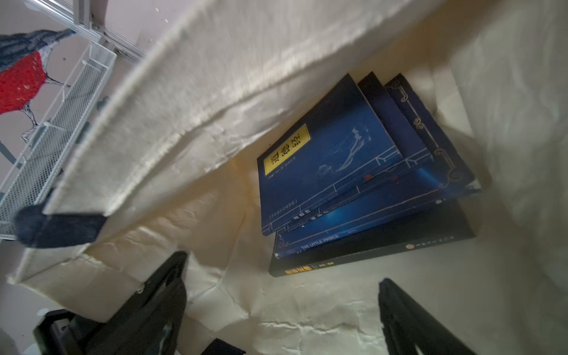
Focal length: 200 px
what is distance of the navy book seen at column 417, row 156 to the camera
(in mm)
180 mm
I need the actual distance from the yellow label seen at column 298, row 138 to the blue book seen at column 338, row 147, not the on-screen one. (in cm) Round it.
7 cm
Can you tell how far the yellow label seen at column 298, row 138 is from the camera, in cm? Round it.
29 cm
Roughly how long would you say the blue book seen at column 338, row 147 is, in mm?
183 mm
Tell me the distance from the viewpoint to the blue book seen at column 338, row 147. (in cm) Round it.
23 cm
